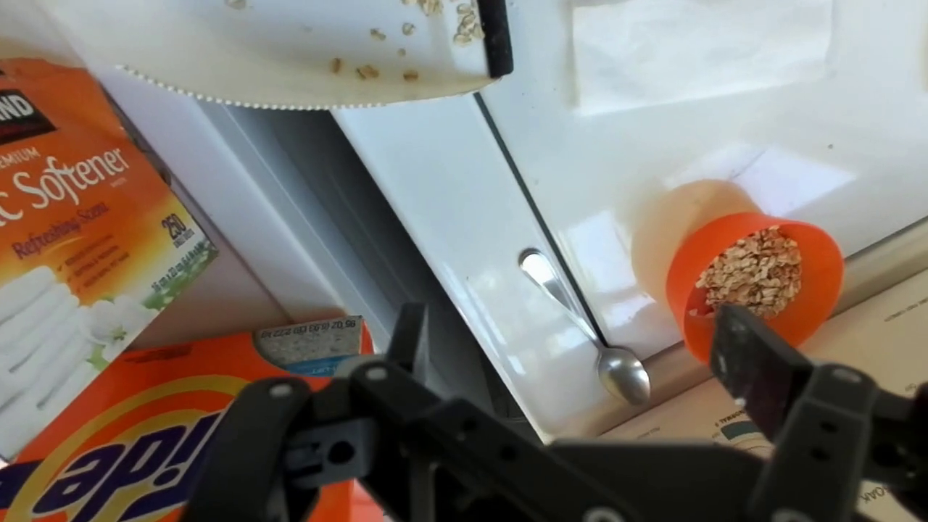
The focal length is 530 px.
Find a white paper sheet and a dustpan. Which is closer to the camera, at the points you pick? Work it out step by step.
White paper sheet: pixel (704, 51), depth ≈ 34.1 cm
Dustpan: pixel (275, 51), depth ≈ 30.5 cm
Comparison: 30.5 < 34.1
Closer to the camera: dustpan
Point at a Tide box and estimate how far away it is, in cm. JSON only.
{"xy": [196, 434], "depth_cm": 28.8}
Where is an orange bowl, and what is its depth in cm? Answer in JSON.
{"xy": [821, 283], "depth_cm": 39.7}
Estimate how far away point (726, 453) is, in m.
0.09
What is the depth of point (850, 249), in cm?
41.7
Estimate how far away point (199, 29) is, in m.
0.29
